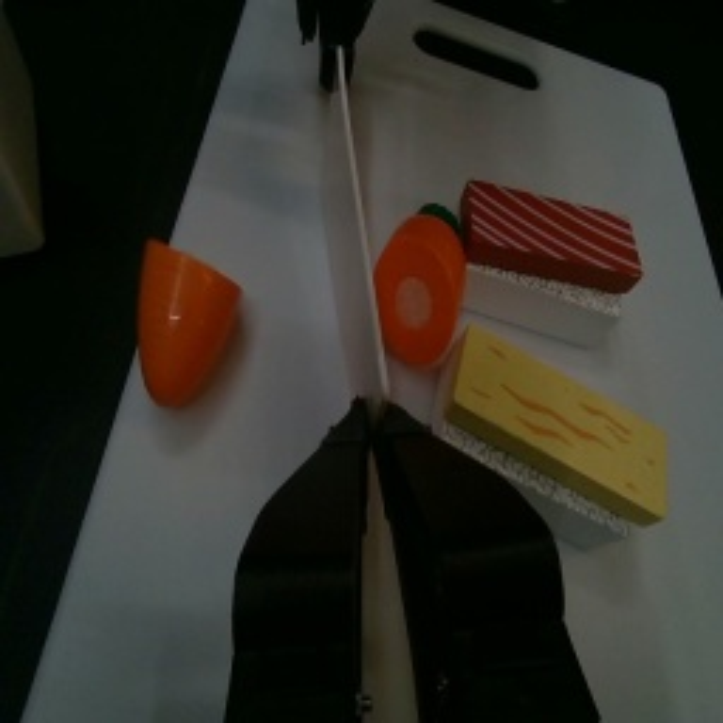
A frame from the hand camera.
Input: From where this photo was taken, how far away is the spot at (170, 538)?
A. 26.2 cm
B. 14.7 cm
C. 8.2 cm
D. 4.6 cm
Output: B.
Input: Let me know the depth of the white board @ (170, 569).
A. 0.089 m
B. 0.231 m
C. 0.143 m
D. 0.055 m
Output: C.
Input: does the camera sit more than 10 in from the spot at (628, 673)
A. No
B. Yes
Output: A.
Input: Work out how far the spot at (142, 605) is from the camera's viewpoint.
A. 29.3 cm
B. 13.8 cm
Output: B.
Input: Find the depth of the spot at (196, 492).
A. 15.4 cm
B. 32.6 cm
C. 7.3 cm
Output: A.
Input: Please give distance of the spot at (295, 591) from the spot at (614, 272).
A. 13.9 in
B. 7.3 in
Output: B.
